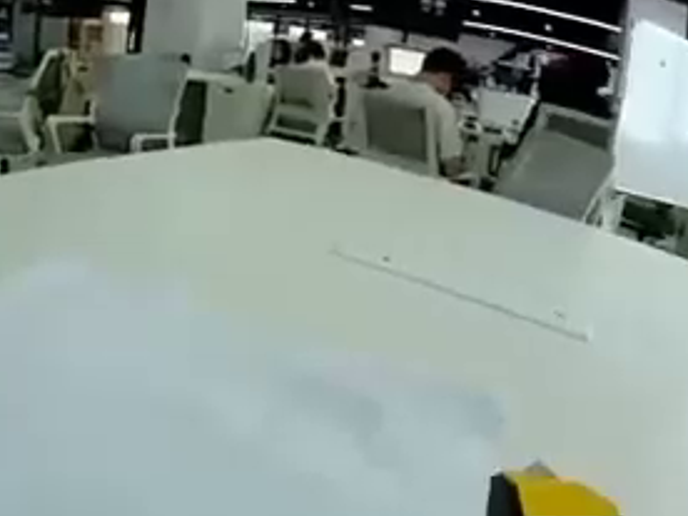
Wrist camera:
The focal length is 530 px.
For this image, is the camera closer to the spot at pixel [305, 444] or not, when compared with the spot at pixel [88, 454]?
no

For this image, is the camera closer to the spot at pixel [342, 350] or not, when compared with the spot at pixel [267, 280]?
yes

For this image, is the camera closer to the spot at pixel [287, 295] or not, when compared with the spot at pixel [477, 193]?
yes

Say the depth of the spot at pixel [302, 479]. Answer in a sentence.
The camera is separated from the spot at pixel [302, 479] by 24 centimetres.

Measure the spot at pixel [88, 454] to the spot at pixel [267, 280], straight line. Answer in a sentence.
The segment joining the spot at pixel [88, 454] and the spot at pixel [267, 280] has a length of 26 centimetres.

